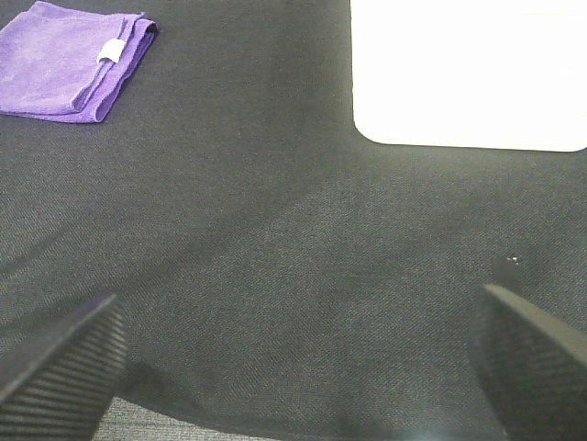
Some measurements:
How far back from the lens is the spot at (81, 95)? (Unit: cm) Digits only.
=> 47.8
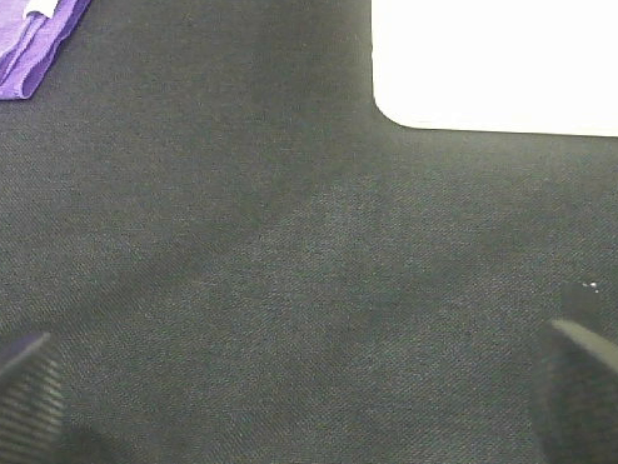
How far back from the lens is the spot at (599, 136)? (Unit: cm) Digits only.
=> 42.3
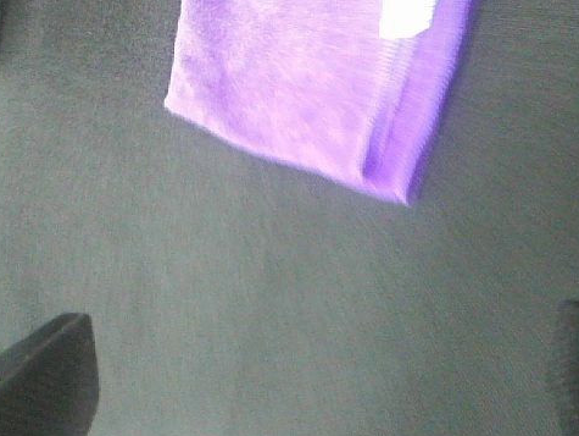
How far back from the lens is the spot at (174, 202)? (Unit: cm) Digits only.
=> 39.7
